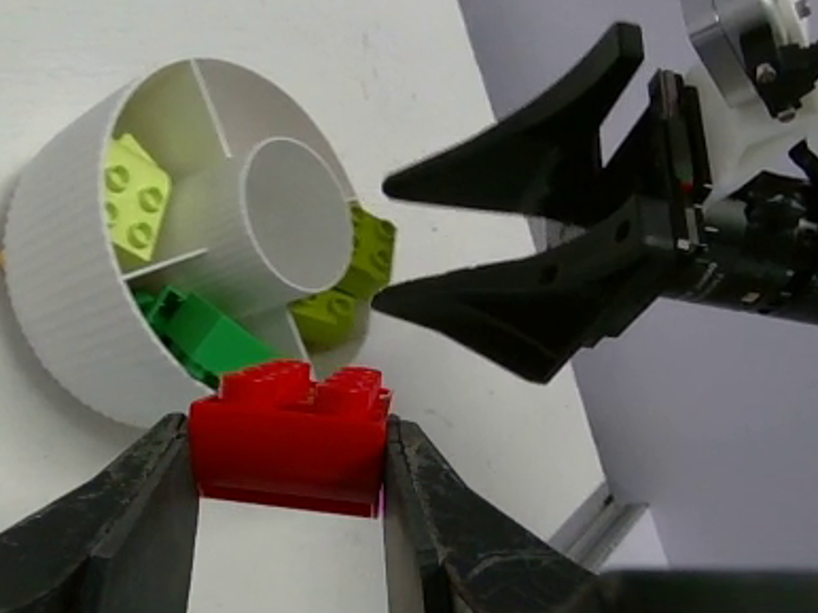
(1) If this photo were flipped top-to-bottom, which side of the red lego at (x=282, y=438) would the lime brick at (x=136, y=183) be on: right or left?
A) right
B) left
Solution: B) left
(2) If the arm on the image's left takes whichever of the two is further left, which does it take, the lime brick at (x=136, y=183) or the red lego at (x=282, y=438)?
A) the red lego
B) the lime brick
Solution: B) the lime brick
(3) After applying np.flipud to the image, which would appear lower, the red lego at (x=282, y=438) or the lime brick at (x=136, y=183)?
A) the red lego
B) the lime brick
Solution: B) the lime brick
